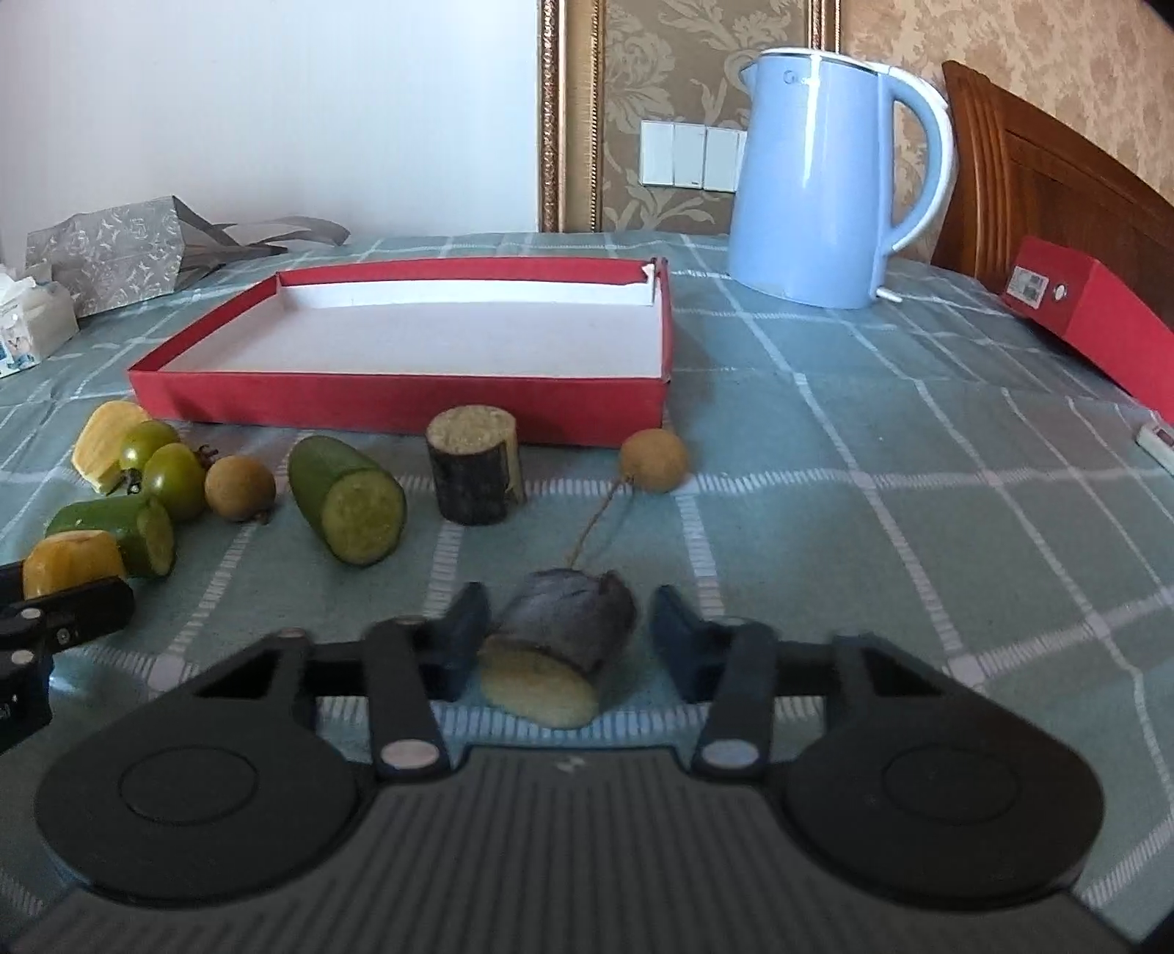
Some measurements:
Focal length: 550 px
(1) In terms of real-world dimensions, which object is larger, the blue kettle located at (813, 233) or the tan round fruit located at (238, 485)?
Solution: blue kettle
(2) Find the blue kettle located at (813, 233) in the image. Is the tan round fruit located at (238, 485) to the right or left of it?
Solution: left
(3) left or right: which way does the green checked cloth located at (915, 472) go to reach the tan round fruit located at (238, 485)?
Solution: left
